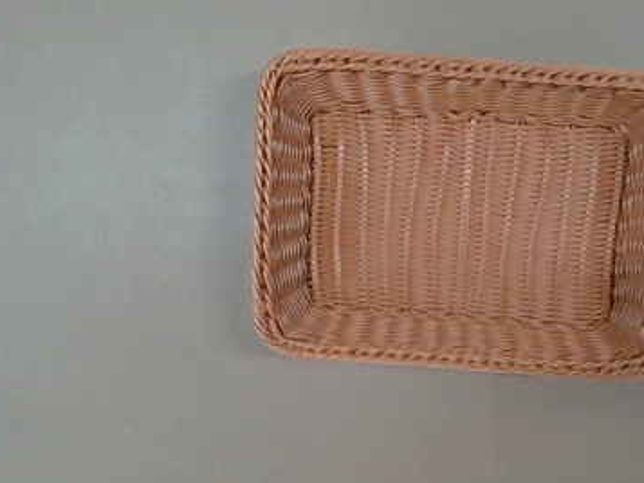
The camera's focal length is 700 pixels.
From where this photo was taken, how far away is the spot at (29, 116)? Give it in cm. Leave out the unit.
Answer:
66.4
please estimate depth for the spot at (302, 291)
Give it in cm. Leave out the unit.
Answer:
62.7
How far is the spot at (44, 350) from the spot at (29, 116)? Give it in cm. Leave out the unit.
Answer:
20.8
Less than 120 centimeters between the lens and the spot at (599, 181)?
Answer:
yes
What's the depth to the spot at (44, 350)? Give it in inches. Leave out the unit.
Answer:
26.4
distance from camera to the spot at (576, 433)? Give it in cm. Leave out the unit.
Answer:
60.3
